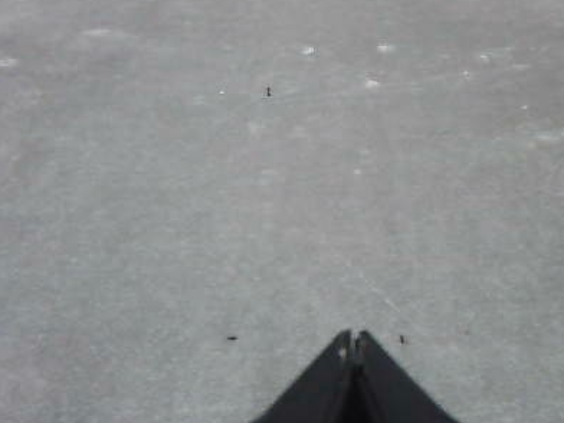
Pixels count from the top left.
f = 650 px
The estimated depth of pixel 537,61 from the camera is 20 in.
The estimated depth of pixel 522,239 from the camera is 13 in.
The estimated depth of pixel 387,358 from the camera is 5 in.
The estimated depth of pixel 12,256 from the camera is 13 in.
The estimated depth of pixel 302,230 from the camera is 13 in.
